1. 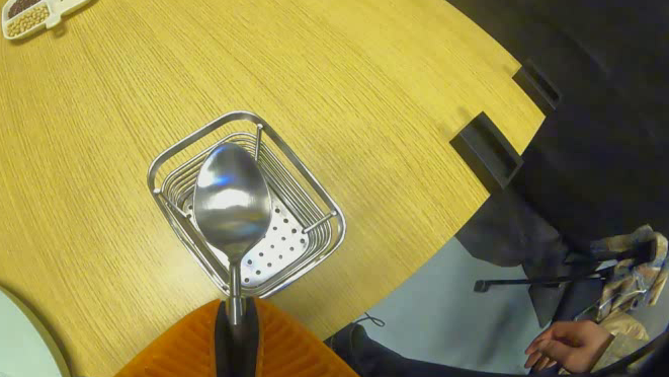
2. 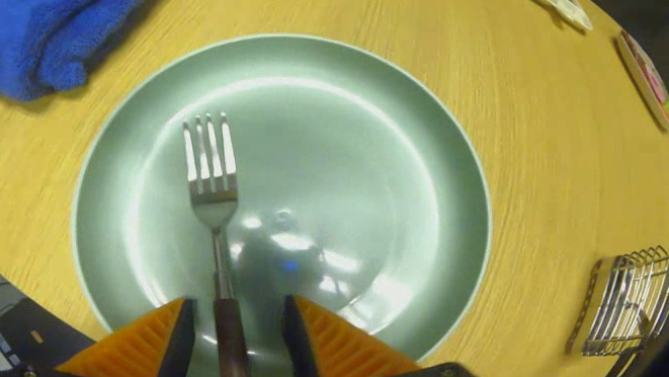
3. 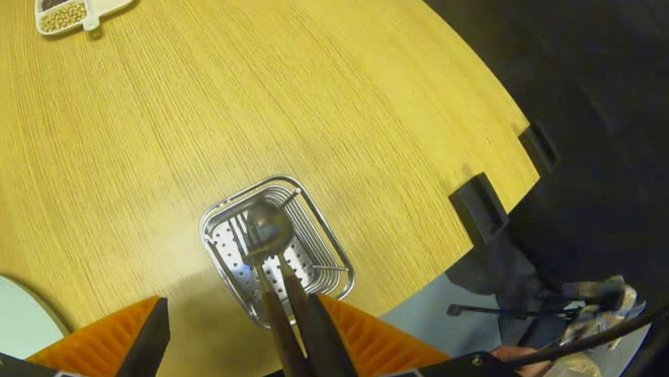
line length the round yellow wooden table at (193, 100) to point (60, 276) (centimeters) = 25.1
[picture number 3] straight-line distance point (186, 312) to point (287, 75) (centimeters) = 30.2
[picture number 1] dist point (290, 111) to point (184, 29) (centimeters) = 17.6
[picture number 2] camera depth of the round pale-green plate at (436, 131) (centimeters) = 17.1
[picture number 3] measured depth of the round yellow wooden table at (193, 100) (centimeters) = 31.5
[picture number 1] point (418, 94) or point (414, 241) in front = point (414, 241)
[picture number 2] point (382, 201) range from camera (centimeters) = 17.1
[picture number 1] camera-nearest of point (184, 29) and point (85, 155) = point (85, 155)
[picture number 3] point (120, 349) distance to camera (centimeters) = 7.9
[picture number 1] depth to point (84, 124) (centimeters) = 24.6
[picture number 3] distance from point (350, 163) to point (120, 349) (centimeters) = 28.6
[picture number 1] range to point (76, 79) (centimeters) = 25.8
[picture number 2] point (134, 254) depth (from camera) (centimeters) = 13.2
